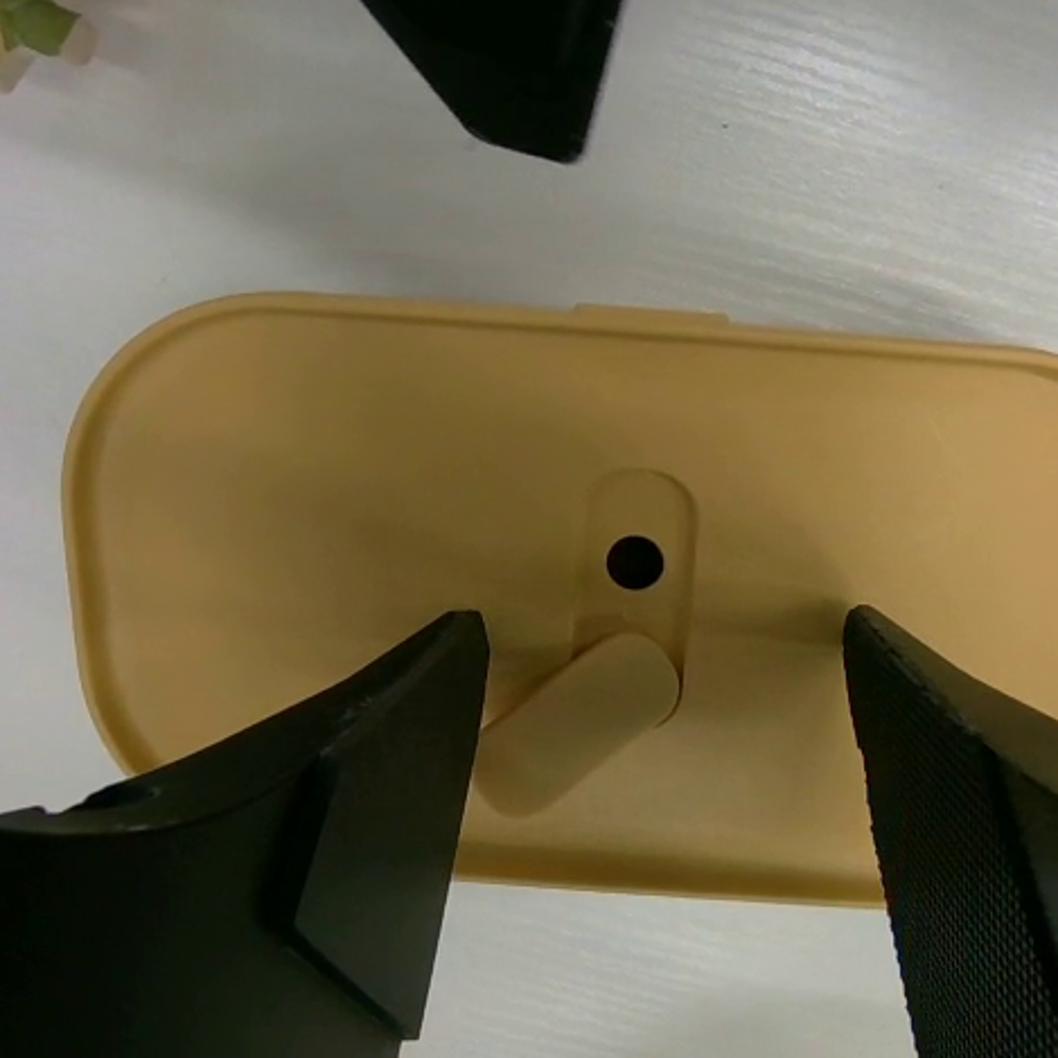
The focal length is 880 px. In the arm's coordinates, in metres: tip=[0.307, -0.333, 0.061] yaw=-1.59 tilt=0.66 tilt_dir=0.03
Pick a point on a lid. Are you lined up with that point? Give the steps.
Lid: at (307, 472)
Spot straight below the gripper: (657, 631)
Offset right in the picture: about -0.056 m
Offset up in the picture: about 0.028 m
Picture right, in the arm's axes = (cos(yaw), sin(yaw)) = (cos(-1.59), sin(-1.59)) = (-0.019, -1.000)
Picture up, in the arm's axes = (-sin(yaw), cos(yaw)) = (1.000, -0.019)
Move = offset right * picture right + offset up * picture up = -0.056 * (-0.019, -1.000) + 0.028 * (1.000, -0.019) = (0.029, 0.055) m
Target = tip + move = (0.307, -0.333) + (0.029, 0.055) = (0.336, -0.278) m
Length of the move = sqrt(0.029^2 + 0.055^2) = 0.062 m
Lined up (within 0.02 m)? 0.062 >= 0.02, so no
